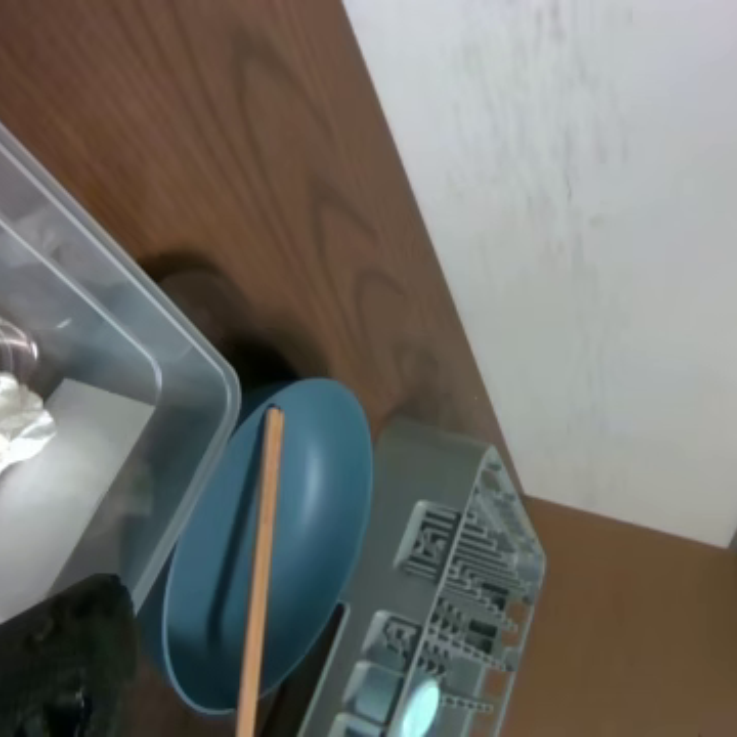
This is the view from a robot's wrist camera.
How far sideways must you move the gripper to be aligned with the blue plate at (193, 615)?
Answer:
Left: 152 mm
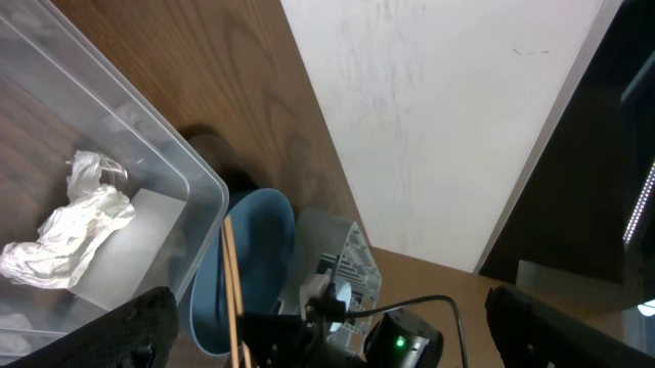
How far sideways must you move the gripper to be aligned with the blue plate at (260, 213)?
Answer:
Left: 94 mm
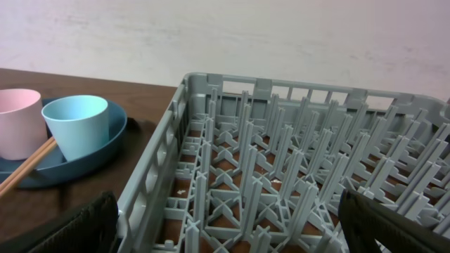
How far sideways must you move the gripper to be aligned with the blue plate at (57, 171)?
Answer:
Left: 197 mm
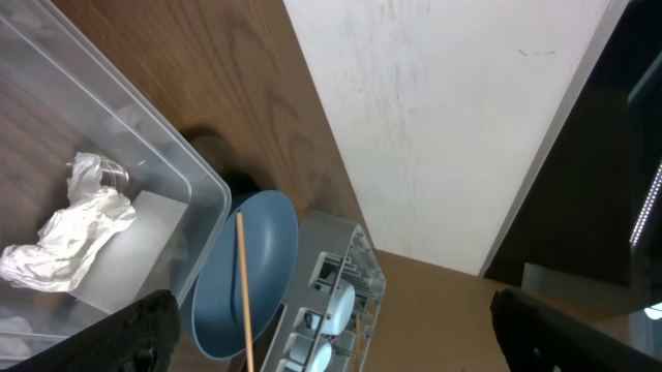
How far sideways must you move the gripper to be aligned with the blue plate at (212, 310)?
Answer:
Left: 148 mm
